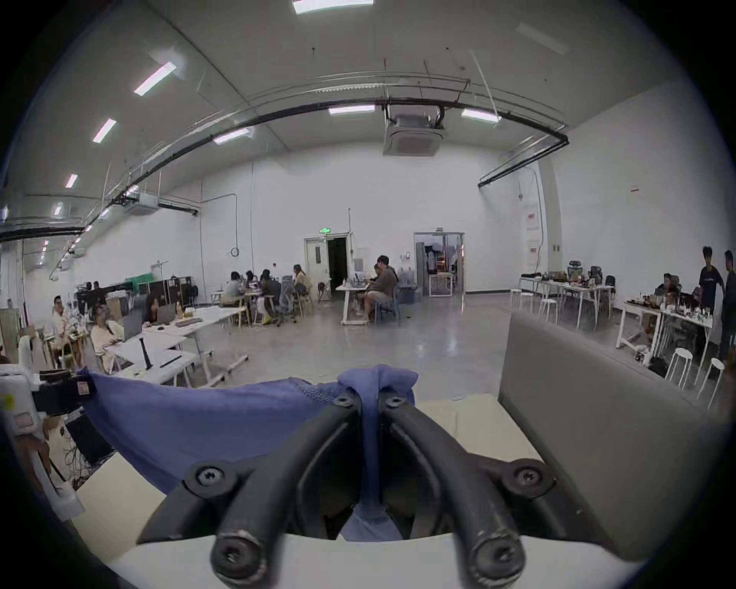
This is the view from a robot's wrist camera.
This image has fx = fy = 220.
If I'm looking through this camera, how far away is the point at (239,284) (centimetres)?
443 centimeters
Is the point at (493,123) out past 200 centimeters from the camera?
yes
Let me know the depth of the point at (279,182). Use centimetres.
639 centimeters
The point at (503,140) is how far from the camera (centimetres)?
519 centimeters
depth from camera for the point at (286,258)
Use centimetres.
680 centimeters
Give me the depth of the point at (230,203). Use centimetres.
649 centimeters
camera to the point at (310,205) distance pls
Use centimetres.
653 centimeters
Find the distance between the point at (286,258) and the point at (230,203). Use centimetres.
318 centimeters
